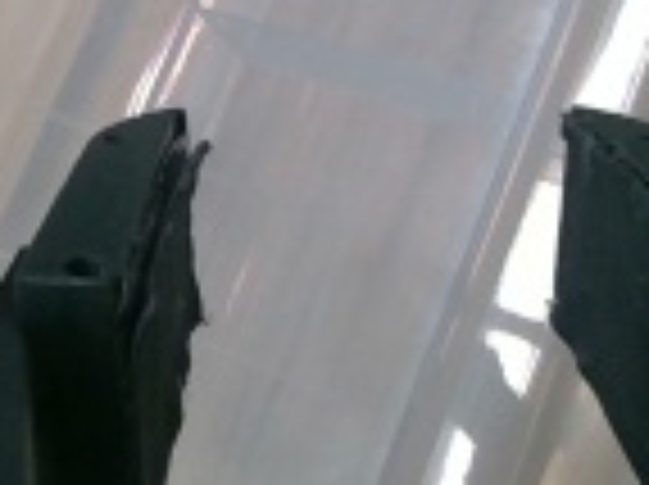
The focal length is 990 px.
- pixel (419,101) z distance from camera (millimetres): 336
- distance from camera to pixel (356,169) (millimetres): 338
- distance camera to pixel (415,342) (millimetres): 322
- pixel (356,201) distance to camera (millimetres): 336
